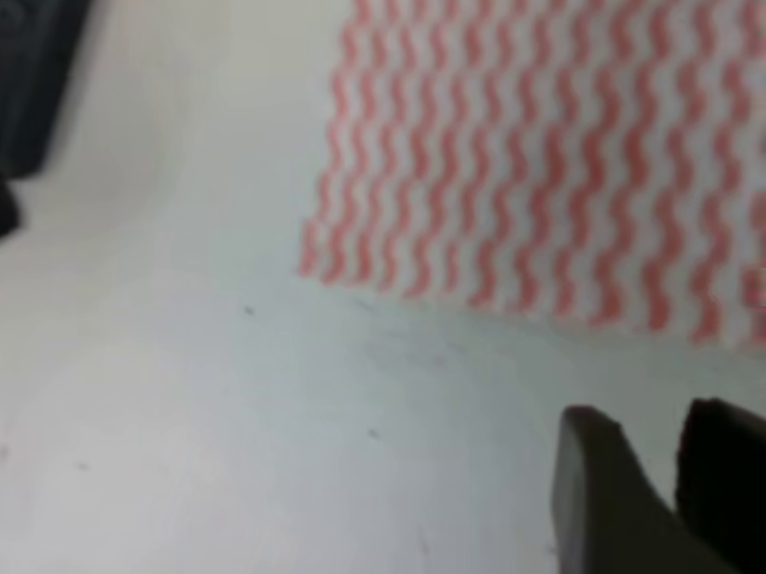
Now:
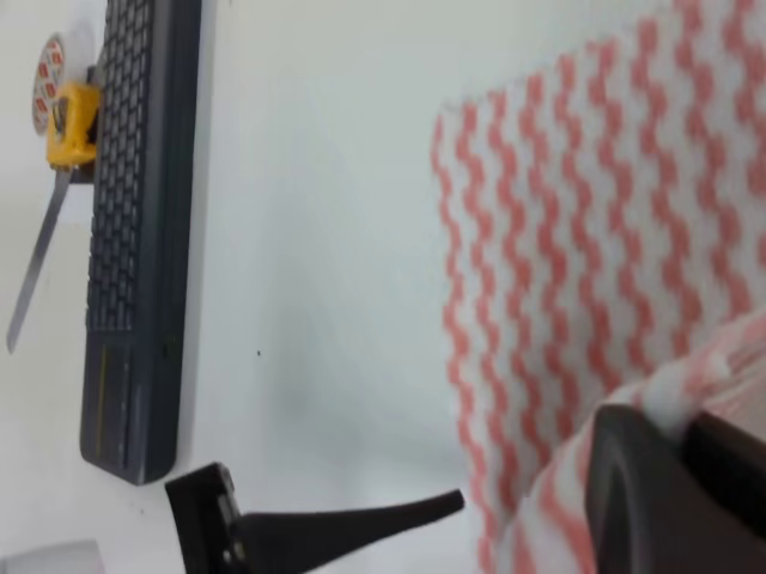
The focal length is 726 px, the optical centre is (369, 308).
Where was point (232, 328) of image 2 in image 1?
[135, 33]
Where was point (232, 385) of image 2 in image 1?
[124, 90]
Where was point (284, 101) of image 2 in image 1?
out of view
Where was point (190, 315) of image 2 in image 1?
[88, 20]
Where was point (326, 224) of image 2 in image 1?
out of view
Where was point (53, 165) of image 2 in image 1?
out of view
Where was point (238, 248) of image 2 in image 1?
out of view
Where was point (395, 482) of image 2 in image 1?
[284, 175]
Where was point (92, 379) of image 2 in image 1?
out of view
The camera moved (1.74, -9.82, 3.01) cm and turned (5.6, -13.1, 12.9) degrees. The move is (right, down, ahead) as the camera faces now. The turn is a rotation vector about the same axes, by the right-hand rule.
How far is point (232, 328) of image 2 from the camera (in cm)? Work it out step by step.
In image 1: (135, 33)
Lens distortion: small
With the camera's turn undone = (135, 33) rotated by (-5.6, 13.1, -12.9) degrees = (268, 159)
Parallax in y = 159 - 328 = -169 px
Pixels from centre = 159 - 308 = -149 px
Depth = (focal length × move down - pixels from centre × move ahead) / parallax = (726 × (-9.82) - (-149) × 3.01) / (-169) = (-7129.32 - (-448.49)) / (-169) = -6680.83 / (-169) = 39.5 cm
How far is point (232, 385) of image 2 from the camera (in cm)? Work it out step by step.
In image 1: (124, 90)
Lens distortion: small
With the camera's turn undone = (124, 90) rotated by (-5.6, 13.1, -12.9) degrees = (269, 212)
Parallax in y = 212 - 385 = -173 px
Pixels from centre = 212 - 308 = -96 px
Depth = (focal length × move down - pixels from centre × move ahead) / parallax = (726 × (-9.82) - (-96) × 3.01) / (-173) = (-7129.32 - (-288.96)) / (-173) = -6840.36 / (-173) = 39.5 cm
